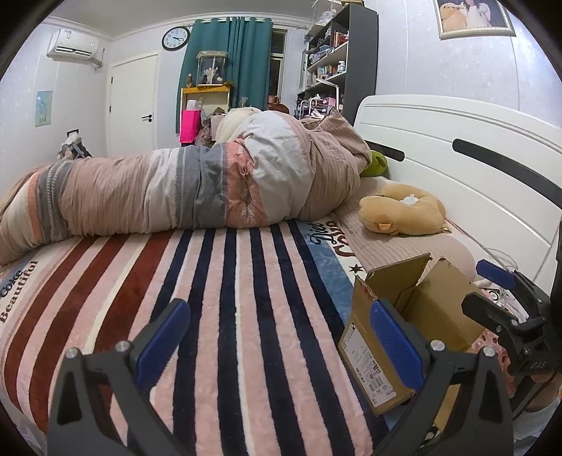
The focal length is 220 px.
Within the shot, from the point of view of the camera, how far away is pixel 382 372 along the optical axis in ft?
0.680

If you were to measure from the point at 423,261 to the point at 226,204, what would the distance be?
517 mm

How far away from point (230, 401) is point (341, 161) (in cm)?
66.6

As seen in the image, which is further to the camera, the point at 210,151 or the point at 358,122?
the point at 358,122

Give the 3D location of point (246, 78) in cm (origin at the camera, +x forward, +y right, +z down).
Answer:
(221.6, -44.1, -206.6)

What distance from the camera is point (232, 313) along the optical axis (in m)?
0.385

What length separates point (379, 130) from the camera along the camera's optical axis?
1.065 m

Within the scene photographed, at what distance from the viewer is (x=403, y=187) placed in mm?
681

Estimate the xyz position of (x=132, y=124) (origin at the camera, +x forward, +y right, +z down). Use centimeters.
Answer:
(227.1, -214.6, -164.2)

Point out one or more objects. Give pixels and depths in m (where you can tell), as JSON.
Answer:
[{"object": "tan plush toy", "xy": [404, 210], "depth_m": 0.523}, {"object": "rolled striped duvet", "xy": [182, 189], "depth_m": 0.546}, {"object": "striped blanket", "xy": [210, 298], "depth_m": 0.412}, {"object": "white headboard", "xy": [456, 147]}]

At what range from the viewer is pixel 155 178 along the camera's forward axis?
0.521m

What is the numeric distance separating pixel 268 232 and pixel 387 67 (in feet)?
4.876

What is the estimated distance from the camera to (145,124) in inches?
91.80

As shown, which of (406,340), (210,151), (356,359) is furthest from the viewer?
(210,151)

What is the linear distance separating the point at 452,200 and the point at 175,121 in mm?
3134

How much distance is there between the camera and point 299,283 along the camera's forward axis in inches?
18.88

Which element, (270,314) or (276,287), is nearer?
(270,314)

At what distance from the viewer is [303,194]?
631mm
